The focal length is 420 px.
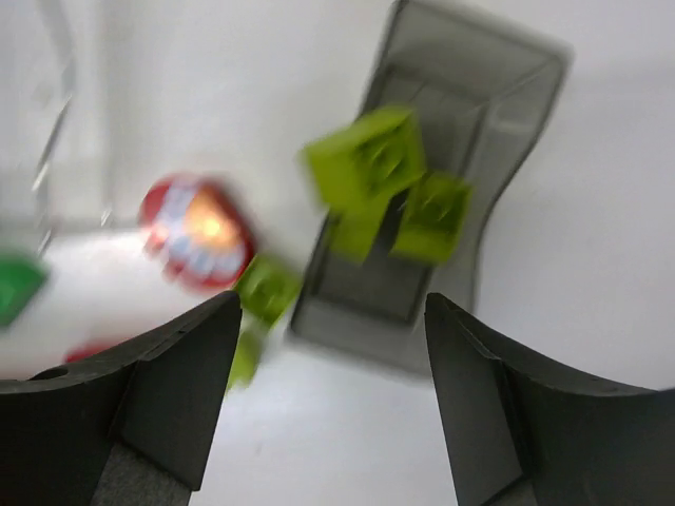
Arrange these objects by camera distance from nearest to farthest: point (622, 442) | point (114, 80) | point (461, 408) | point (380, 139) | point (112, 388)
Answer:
point (622, 442), point (112, 388), point (461, 408), point (380, 139), point (114, 80)

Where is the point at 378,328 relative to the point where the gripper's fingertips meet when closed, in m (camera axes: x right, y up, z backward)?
(0.025, -0.029, -0.103)

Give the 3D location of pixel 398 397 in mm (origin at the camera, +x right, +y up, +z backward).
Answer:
(32, -93, -259)

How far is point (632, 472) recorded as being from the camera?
46 mm

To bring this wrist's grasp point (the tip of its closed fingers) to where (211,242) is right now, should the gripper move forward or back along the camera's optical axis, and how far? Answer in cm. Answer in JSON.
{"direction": "forward", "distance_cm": 6.6}

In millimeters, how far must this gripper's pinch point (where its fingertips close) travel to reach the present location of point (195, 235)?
102

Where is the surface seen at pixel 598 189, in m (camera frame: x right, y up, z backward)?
(0.153, 0.037, -0.250)

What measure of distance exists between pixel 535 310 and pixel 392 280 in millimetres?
92

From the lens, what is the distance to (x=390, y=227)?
245 millimetres

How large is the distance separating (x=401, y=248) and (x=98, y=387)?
0.574 feet

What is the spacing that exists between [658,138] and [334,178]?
20.6 centimetres

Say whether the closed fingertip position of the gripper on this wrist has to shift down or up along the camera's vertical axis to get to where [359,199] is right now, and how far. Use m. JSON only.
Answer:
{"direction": "up", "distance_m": 0.042}

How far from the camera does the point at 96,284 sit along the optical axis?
24.1 cm

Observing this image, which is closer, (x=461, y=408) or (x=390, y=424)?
(x=461, y=408)

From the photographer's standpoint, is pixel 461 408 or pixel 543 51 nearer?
pixel 461 408

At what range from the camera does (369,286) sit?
249 mm

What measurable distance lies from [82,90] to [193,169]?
0.07m

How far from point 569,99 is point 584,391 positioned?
0.23 m

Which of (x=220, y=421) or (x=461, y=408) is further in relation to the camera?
(x=220, y=421)

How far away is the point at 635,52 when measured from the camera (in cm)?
24.1

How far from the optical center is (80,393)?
0.06 meters

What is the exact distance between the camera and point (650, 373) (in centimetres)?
26.7

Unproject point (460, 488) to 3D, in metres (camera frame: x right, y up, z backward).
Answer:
(0.028, -0.060, -0.103)

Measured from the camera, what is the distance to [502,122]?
9.50 inches

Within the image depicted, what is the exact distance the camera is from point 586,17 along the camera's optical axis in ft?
0.78

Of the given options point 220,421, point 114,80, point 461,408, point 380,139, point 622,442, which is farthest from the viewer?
point 220,421

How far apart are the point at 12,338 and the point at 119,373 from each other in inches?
9.05
